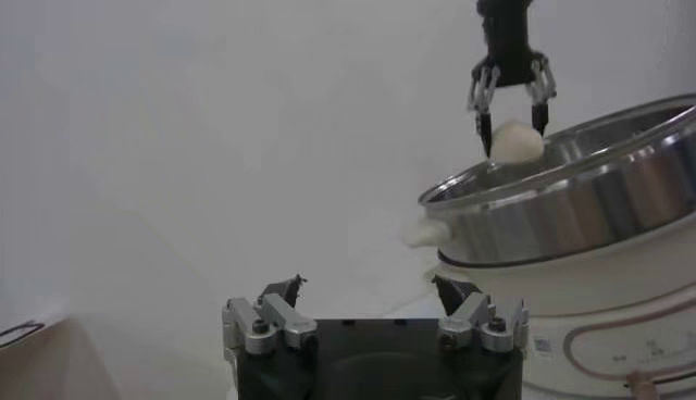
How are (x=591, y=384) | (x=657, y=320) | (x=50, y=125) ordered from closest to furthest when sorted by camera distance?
(x=657, y=320) < (x=591, y=384) < (x=50, y=125)

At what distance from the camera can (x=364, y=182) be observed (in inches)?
28.44

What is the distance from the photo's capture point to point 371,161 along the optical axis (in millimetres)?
719

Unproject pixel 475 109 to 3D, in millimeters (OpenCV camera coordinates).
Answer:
(159, -116, 450)

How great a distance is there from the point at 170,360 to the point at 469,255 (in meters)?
0.676

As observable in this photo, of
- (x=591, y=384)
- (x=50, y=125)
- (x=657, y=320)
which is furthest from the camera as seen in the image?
(x=50, y=125)

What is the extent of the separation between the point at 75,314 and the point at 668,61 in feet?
4.408

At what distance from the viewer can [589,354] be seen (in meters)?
0.312

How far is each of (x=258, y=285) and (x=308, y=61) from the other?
457 millimetres

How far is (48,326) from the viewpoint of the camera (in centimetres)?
68.4

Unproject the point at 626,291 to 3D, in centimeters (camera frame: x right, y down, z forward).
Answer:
(22.7, 7.4, 29.0)

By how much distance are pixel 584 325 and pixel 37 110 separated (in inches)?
36.41

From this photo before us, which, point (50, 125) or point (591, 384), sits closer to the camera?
point (591, 384)

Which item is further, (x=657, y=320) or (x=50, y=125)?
(x=50, y=125)

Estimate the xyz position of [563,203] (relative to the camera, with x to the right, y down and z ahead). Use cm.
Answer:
(17.4, 0.2, 28.8)

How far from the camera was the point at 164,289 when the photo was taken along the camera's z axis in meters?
0.720

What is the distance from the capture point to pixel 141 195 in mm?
700

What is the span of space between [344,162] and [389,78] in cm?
18.8

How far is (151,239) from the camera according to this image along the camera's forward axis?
71.0 cm

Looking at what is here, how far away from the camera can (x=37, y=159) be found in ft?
2.247

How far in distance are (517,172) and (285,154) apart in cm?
41.9

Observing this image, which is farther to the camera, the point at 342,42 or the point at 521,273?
the point at 342,42

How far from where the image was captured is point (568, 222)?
29.0 cm
